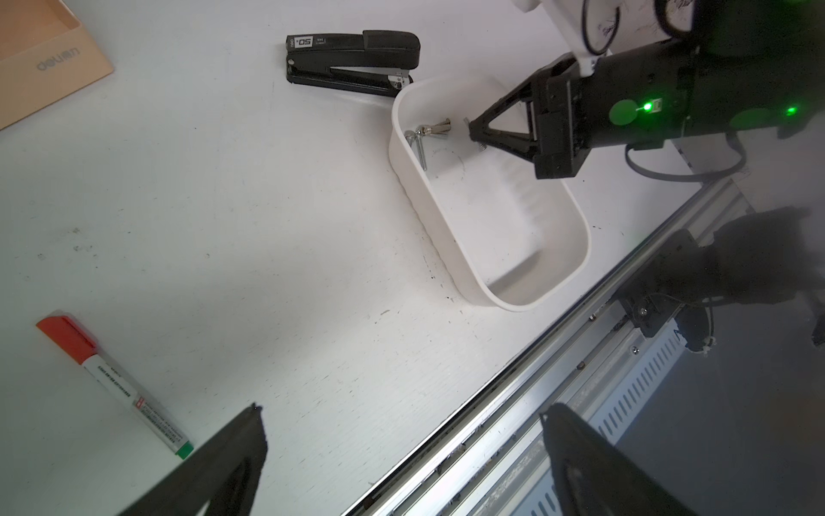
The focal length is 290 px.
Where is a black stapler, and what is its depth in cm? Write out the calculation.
Pixel: (328, 59)
Edge pixels: (287, 53), (417, 66)
Size in pixels = sqrt((417 - 287)^2 + (66 - 53)^2) = 131 px
Physical size ≈ 14.3 cm
Depth = focal length * physical size / size in pixels = 290 * 14.3 / 131 = 31.7 cm
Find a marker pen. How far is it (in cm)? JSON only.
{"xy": [73, 341], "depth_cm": 21.7}
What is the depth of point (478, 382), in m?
0.31
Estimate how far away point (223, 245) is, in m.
0.27
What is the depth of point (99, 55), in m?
0.26
